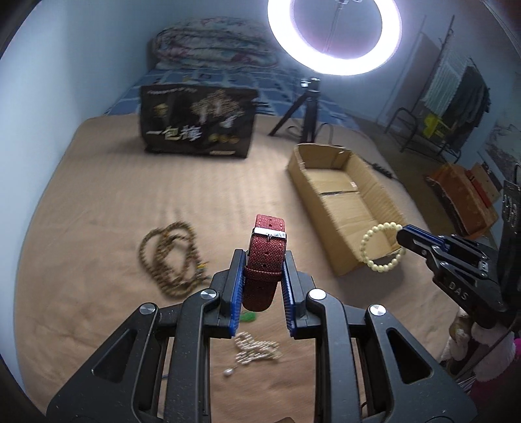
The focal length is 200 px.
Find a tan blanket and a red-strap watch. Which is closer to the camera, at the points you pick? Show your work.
Tan blanket: pixel (96, 266), depth: about 20.8 cm
Red-strap watch: pixel (263, 270), depth: about 10.1 cm
Comparison: 10.1 < 20.8
Answer: red-strap watch
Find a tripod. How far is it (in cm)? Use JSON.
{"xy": [310, 97], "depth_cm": 37.6}
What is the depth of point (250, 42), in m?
0.789
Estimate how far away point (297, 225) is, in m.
0.334
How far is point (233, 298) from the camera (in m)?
0.075
